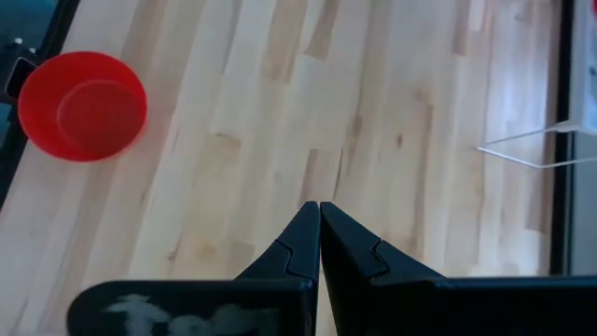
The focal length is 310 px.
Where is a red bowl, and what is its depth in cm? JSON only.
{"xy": [81, 98], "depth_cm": 35.0}
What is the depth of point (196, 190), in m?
0.37
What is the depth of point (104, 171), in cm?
34.7
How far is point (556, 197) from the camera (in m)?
0.48
